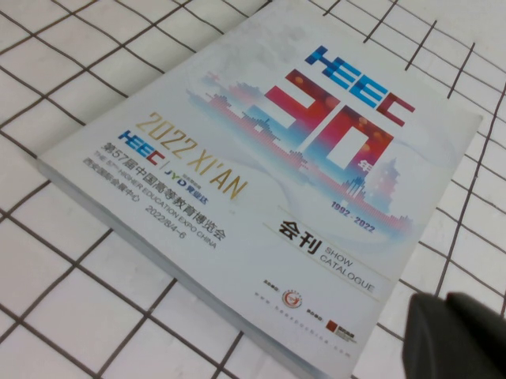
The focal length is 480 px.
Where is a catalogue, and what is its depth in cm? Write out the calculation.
Pixel: (261, 181)
Edges: (143, 90), (409, 258)
Size in pixels = sqrt((409 - 143)^2 + (258 - 90)^2) = 315 px
Actual size: about 21.0 cm
Distance from the camera = focal length * actual size / size in pixels = 480 * 21.0 / 315 = 32.0 cm
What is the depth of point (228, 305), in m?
0.26
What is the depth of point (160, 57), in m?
0.37
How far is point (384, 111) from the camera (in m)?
0.40
